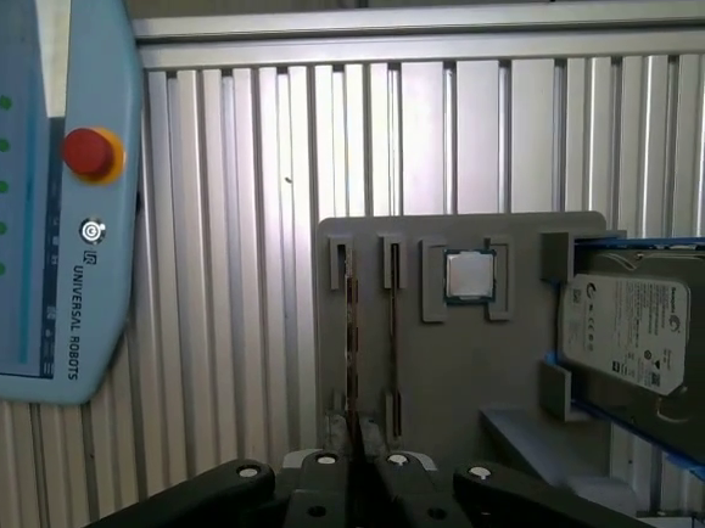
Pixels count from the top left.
Any idea how far the red button located at <87, 151> is from the pale blue control tablet located at <35, 76>?
[A] 72 mm [B] 33 mm [C] 157 mm [D] 342 mm
A
width of the red button?
[A] 49 mm [B] 30 mm
B
